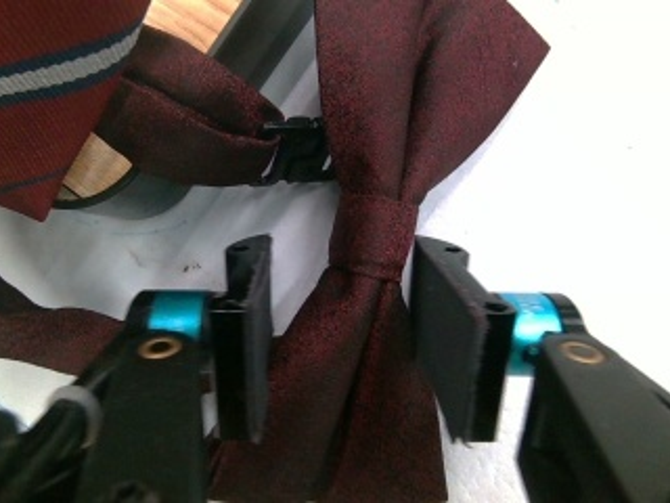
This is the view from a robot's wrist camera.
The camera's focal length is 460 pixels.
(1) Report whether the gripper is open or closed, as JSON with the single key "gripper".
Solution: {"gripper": "open"}
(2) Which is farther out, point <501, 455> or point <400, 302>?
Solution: Measured from the camera, the farther of point <501, 455> and point <400, 302> is point <501, 455>.
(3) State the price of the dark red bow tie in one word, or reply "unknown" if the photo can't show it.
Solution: Unknown
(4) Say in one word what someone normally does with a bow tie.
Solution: Wear
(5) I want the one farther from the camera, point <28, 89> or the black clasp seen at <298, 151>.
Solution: Between point <28, 89> and the black clasp seen at <298, 151>, the greater distance from the camera belongs to the black clasp seen at <298, 151>.
